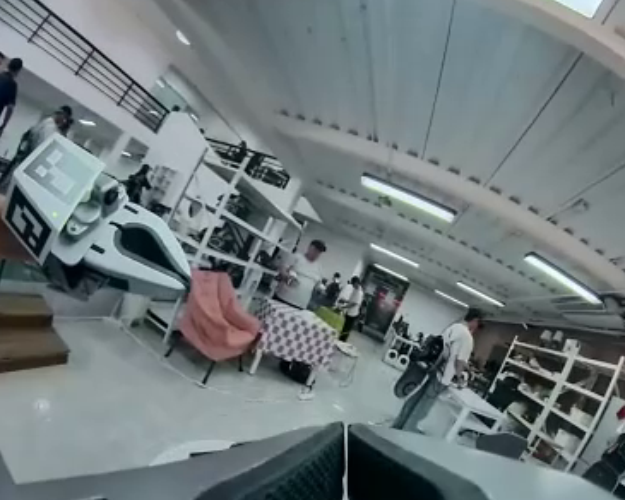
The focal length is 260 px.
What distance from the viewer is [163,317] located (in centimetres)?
358.9

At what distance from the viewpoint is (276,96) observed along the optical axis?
4.080 m

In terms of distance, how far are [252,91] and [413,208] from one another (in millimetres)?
3949

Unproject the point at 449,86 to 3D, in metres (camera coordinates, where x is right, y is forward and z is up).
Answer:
(1.330, 2.292, 1.735)

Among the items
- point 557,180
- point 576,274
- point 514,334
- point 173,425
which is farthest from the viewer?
point 514,334

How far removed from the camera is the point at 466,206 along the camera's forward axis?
4187 millimetres

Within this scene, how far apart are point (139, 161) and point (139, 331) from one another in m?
10.184

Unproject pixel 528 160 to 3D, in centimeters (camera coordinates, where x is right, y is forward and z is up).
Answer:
(246.9, 243.7, 117.4)

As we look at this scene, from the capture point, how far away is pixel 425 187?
4223 millimetres

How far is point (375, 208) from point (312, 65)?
13.128 feet

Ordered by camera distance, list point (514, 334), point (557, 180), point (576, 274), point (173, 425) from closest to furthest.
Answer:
point (173, 425), point (557, 180), point (576, 274), point (514, 334)

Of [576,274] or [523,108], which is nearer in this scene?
[523,108]

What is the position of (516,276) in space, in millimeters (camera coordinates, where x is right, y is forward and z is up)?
(5127, 5371, -499)

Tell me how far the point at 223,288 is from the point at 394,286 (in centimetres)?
592.7

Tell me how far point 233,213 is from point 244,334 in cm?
199.0

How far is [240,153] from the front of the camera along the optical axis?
11997 mm

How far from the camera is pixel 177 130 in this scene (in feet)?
34.545

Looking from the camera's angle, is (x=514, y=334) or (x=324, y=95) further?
(x=514, y=334)

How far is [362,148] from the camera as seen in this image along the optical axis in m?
4.021

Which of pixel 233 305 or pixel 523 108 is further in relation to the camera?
pixel 233 305

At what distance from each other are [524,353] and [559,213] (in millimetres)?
4808

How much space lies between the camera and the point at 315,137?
4292 mm

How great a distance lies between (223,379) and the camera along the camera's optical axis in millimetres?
3022
